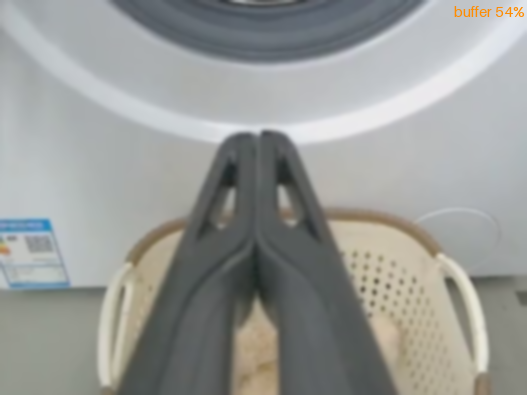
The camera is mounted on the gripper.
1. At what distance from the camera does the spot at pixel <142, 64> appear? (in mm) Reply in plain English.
491 mm, roughly.
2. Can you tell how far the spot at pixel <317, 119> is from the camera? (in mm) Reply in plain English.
531 mm.
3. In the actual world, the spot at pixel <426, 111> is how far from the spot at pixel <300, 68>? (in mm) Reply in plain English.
approx 118 mm
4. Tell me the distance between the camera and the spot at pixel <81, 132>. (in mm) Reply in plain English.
It's 519 mm away.
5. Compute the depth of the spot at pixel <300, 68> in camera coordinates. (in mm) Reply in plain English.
It's 498 mm away.
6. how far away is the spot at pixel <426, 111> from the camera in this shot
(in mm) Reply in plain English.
Looks like 509 mm.
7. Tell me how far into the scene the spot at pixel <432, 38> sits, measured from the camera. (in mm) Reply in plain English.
That's 479 mm.
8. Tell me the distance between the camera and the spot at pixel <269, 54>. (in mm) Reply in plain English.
Roughly 490 mm from the viewpoint.
